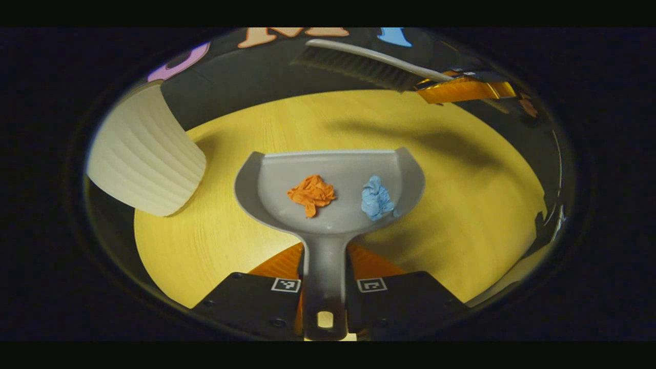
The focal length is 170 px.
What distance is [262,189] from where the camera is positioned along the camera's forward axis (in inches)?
7.04

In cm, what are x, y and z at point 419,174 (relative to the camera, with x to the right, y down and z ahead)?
(9.1, -1.4, 14.2)

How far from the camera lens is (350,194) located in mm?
174

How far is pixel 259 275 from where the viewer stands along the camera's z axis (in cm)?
7.1

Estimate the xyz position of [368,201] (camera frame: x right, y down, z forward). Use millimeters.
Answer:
(42, 16, 162)

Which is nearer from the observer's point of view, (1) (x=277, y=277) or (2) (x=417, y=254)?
(1) (x=277, y=277)

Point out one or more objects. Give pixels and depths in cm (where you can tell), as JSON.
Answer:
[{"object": "small broom", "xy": [359, 64]}, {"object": "yellow wooden desktop", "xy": [476, 205]}, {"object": "crumpled orange paper wad", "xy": [311, 191], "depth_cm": 17.1}, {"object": "crumpled blue paper wad", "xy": [376, 199], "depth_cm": 16.2}, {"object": "dustpan", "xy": [350, 205], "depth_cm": 16.7}, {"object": "white ribbed garbage bin", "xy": [143, 164]}]

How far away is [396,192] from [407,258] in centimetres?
8.3

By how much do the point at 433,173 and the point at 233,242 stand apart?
0.972 ft

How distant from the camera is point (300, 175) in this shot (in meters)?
0.188

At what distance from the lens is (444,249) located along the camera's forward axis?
0.144 m

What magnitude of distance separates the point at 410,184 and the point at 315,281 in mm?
133

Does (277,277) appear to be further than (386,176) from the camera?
No

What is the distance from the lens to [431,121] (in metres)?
0.297

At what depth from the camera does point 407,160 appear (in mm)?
170

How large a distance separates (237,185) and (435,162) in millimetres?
283

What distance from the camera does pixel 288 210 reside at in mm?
166

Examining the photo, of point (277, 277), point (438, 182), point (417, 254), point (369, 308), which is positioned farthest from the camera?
point (438, 182)
